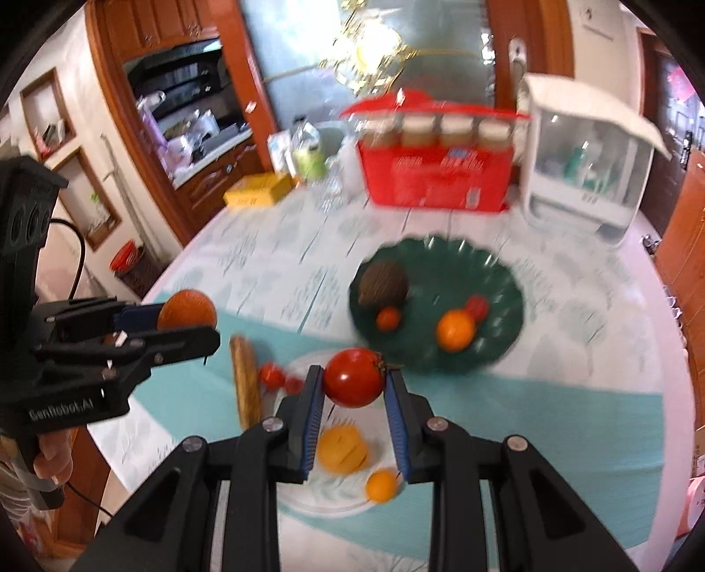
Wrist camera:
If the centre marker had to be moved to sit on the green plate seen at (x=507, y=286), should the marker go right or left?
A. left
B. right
B
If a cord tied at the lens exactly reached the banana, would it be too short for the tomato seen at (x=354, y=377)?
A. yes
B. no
B
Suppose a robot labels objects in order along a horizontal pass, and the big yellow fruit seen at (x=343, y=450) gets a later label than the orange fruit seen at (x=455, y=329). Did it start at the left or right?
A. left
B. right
B
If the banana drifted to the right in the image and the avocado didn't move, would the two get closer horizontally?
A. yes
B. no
A
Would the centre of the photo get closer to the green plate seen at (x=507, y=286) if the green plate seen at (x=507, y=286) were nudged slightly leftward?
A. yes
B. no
A
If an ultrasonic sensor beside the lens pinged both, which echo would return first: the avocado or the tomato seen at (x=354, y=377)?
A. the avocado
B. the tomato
B
